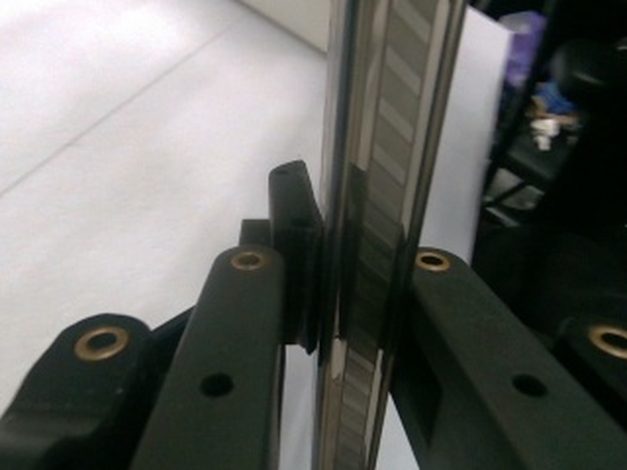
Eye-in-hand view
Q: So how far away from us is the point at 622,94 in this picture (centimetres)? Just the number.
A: 29.5
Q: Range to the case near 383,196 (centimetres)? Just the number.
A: 6.3
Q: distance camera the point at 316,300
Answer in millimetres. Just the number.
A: 87
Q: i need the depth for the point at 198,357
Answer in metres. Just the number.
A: 0.056
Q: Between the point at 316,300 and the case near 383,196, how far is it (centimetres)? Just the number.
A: 3.3
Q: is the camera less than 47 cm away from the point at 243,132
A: yes
